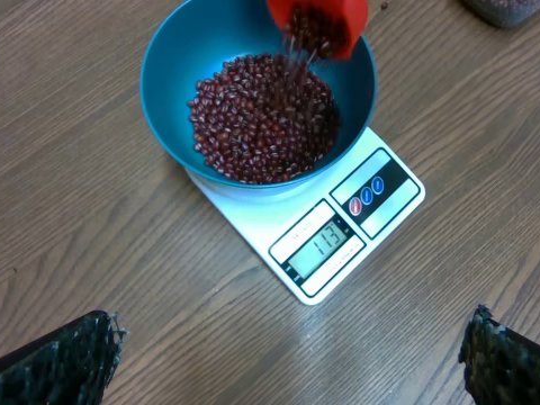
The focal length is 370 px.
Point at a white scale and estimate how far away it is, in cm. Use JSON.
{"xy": [313, 224], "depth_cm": 31.2}
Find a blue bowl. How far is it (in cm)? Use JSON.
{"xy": [214, 29], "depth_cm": 29.9}
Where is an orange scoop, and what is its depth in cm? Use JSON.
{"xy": [356, 16], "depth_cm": 21.3}
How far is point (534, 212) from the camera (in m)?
0.346
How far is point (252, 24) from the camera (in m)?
0.306
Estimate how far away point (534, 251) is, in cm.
33.6
